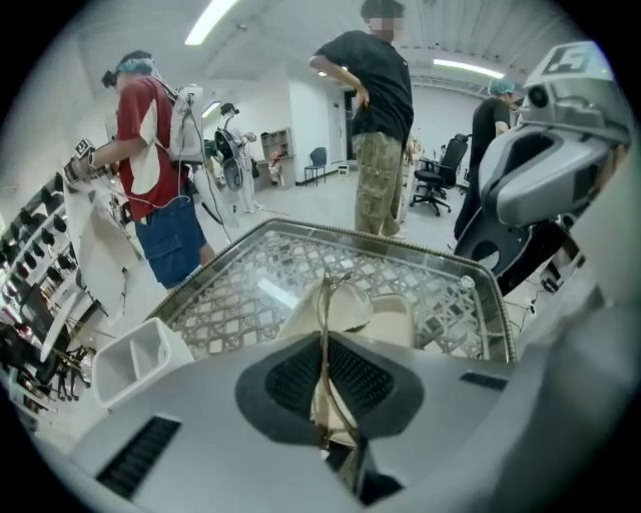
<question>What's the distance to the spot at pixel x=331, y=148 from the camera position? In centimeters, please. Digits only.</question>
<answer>356.0</answer>
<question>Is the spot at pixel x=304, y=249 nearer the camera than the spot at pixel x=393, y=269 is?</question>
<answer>no</answer>
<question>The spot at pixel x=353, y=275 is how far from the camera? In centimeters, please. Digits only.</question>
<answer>27.9</answer>
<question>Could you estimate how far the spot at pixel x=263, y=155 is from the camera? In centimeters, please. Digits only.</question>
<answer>298.4</answer>
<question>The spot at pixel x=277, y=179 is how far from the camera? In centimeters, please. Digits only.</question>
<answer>311.4</answer>
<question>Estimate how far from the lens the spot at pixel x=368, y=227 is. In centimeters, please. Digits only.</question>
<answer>112.8</answer>
